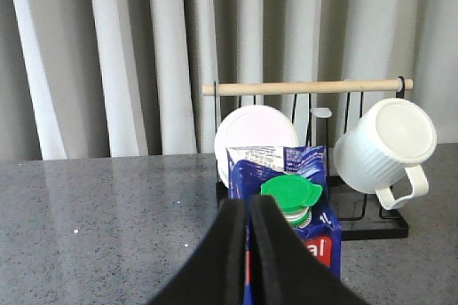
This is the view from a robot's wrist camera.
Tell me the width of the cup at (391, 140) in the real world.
Looks like 113 mm.
